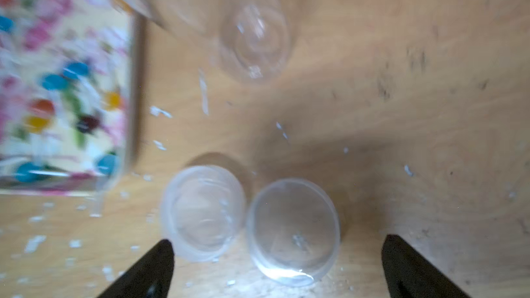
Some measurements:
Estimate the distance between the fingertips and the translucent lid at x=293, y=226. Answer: 4.0 cm
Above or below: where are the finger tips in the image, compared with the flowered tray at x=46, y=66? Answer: below
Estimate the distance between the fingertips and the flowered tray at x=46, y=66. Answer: 24.2 cm
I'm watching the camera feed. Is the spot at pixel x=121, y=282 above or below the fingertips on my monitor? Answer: below
